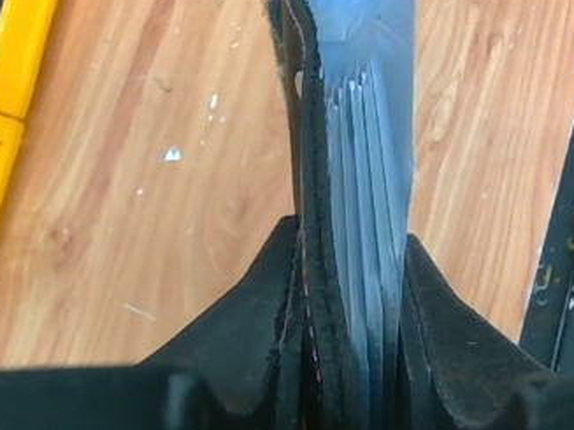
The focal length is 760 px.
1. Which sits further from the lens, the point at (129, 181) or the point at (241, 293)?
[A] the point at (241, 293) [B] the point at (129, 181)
[B]
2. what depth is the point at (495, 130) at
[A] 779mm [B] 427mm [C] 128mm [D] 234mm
[B]
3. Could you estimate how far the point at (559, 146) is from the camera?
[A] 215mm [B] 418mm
[B]
